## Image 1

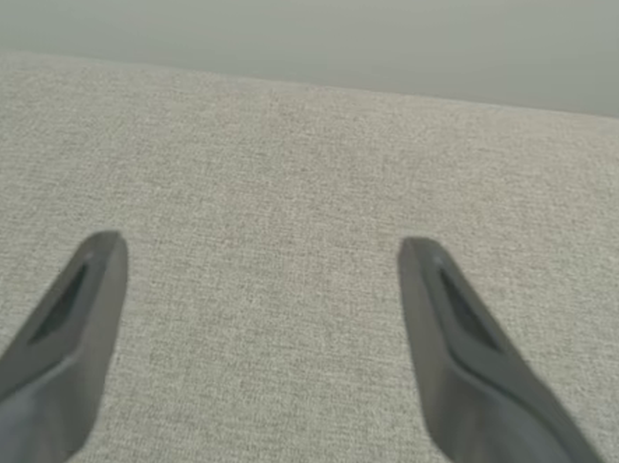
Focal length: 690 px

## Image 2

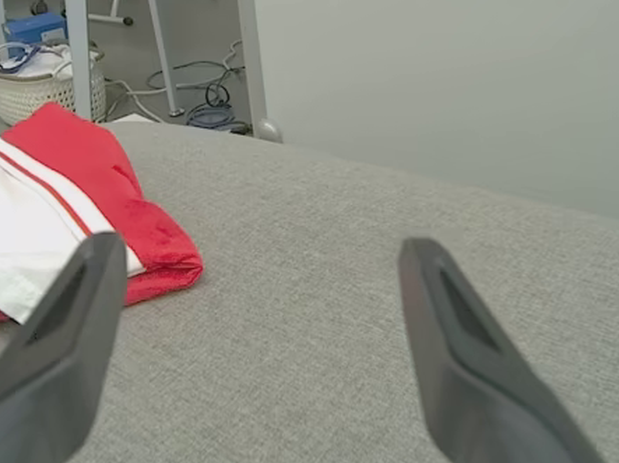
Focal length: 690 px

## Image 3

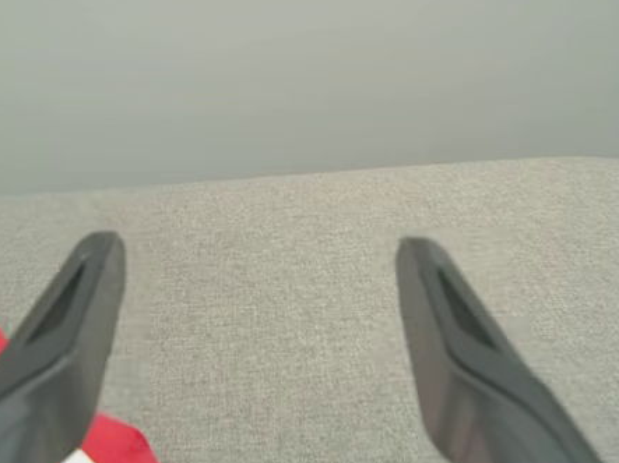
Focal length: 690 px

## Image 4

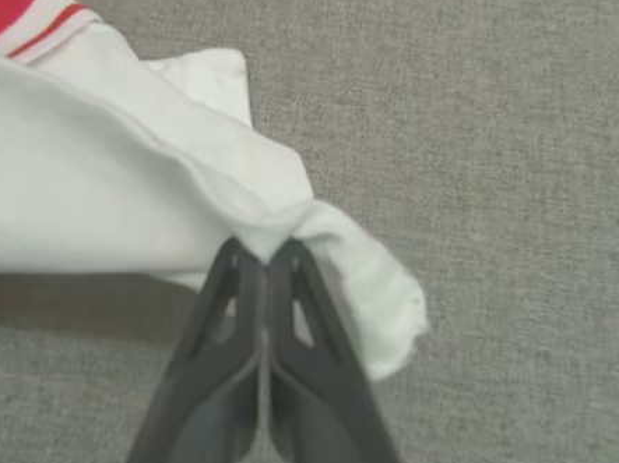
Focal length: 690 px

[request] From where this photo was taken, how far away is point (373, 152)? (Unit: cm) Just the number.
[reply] 19
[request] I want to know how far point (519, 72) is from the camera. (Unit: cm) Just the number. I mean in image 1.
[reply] 67
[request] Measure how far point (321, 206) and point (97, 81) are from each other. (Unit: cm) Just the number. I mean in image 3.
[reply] 32
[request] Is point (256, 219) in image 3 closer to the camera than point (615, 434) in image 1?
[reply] Nope.
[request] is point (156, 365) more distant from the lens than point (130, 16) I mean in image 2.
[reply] Nope.
